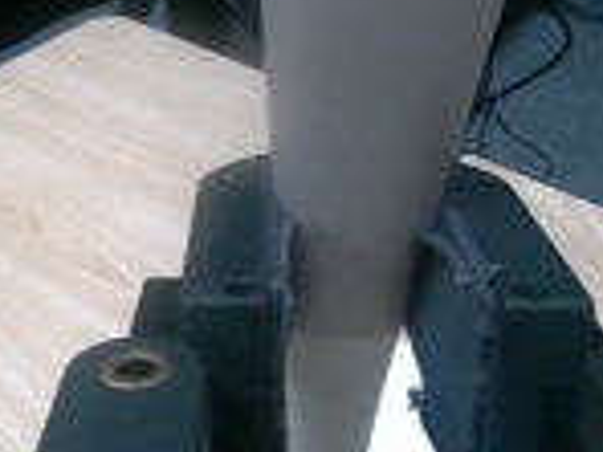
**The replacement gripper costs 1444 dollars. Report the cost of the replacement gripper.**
1444 dollars

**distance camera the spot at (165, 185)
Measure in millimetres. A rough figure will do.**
504 mm

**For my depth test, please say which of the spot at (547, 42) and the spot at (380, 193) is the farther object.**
the spot at (547, 42)

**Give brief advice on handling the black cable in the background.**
Avoid snagging or pulling it

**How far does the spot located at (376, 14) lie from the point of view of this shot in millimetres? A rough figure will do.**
71 mm

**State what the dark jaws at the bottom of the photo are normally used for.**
Gripping and holding objects

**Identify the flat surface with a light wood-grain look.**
It is a tabletop.

